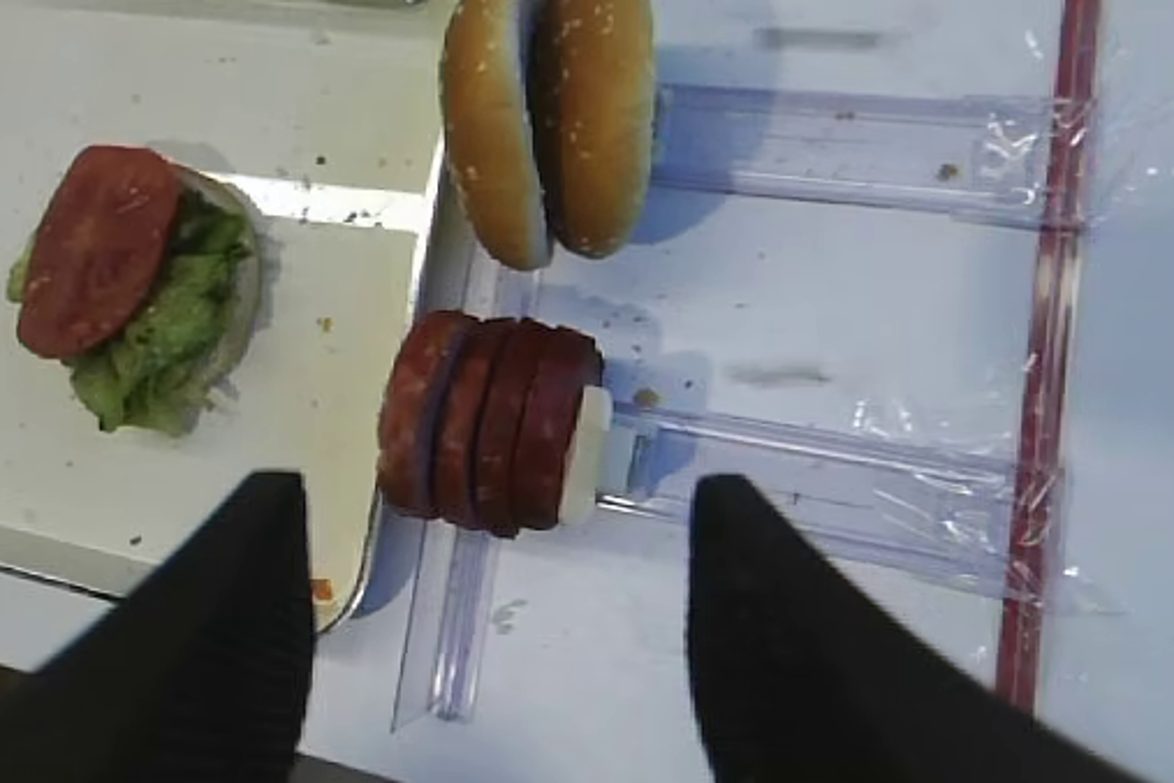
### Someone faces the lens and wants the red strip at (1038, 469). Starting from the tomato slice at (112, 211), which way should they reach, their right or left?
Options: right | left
left

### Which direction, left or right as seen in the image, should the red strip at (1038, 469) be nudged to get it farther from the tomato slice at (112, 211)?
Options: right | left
right

